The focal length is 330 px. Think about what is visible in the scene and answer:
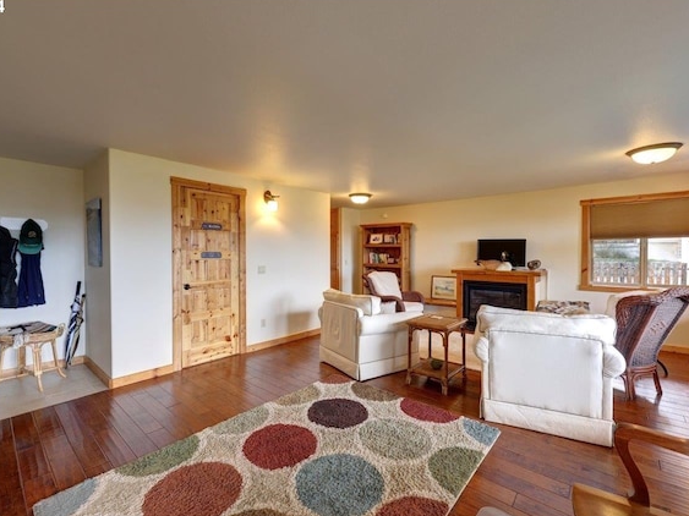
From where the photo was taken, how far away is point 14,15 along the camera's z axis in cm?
143

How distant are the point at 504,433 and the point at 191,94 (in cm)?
333

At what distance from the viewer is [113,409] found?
2901 mm

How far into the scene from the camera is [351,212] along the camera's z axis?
790cm

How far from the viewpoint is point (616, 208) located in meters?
4.96

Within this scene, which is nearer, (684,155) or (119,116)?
(119,116)

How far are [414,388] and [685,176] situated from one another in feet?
15.3

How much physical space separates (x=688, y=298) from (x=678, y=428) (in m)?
1.15

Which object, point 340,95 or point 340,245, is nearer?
point 340,95

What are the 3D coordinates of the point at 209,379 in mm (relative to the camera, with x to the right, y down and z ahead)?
(-1485, 1336, 3566)

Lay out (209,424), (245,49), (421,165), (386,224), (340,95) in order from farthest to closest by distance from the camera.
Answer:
(386,224), (421,165), (209,424), (340,95), (245,49)

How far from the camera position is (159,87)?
207 cm

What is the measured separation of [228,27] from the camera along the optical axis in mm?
1527

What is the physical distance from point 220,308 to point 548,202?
541 cm

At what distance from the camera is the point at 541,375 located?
98.3 inches

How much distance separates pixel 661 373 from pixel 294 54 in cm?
500

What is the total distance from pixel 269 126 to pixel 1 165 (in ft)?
10.8

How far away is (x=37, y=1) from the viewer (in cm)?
136

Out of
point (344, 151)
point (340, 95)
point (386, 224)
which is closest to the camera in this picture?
point (340, 95)

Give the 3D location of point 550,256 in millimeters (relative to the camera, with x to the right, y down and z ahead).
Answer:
(3409, -33, 5498)

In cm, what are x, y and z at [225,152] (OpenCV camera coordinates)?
(-126, -112, 342)

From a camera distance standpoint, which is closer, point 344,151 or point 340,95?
point 340,95

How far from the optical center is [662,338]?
315cm
